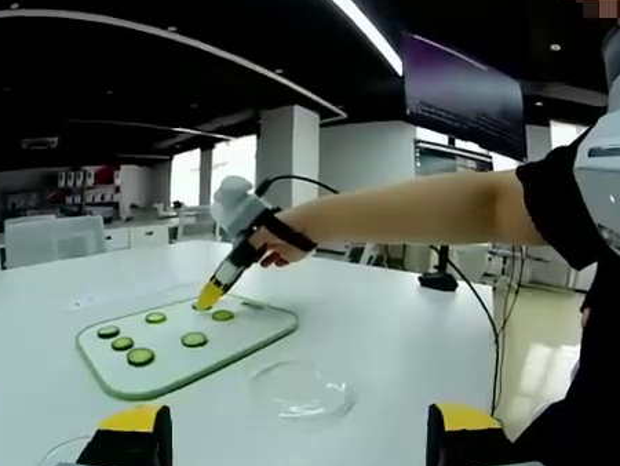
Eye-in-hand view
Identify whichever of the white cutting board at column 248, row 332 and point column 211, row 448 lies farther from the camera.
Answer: The white cutting board at column 248, row 332.
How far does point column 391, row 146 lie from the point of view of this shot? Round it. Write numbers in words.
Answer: One hundred ninety-one inches.
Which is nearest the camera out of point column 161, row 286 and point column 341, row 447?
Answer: Point column 341, row 447.
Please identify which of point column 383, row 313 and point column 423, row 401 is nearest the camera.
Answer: Point column 423, row 401.
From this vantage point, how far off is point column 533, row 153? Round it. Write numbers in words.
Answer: One hundred thirty-eight inches.
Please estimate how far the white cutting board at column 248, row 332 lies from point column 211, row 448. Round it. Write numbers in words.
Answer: Eight inches.
